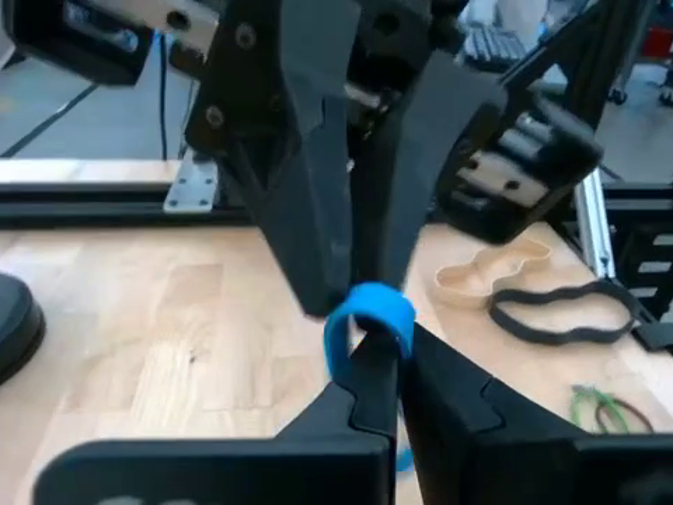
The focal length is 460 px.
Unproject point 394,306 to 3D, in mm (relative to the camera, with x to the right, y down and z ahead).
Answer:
(12, 11, 92)

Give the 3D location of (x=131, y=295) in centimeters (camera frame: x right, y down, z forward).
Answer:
(-17.9, 3.7, 39.9)

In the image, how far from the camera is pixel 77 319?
371 mm

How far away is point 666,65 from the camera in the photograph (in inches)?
152.52

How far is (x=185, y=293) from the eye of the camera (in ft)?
1.325

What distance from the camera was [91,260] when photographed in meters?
0.439

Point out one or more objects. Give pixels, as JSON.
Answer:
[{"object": "band", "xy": [373, 312]}]

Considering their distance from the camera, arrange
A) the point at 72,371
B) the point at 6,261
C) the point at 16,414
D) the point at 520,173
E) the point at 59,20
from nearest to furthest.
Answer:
the point at 59,20, the point at 520,173, the point at 16,414, the point at 72,371, the point at 6,261

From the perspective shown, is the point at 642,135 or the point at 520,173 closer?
the point at 520,173

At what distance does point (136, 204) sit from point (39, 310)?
0.177m

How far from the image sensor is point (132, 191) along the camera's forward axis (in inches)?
20.51

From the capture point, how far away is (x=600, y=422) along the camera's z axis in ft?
1.004

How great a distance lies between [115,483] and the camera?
36 millimetres

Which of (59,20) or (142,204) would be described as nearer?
(59,20)

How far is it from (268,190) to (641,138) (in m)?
3.851

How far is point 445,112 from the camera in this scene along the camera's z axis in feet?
0.421

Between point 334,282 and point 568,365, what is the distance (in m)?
0.328

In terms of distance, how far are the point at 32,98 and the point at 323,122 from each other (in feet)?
13.855
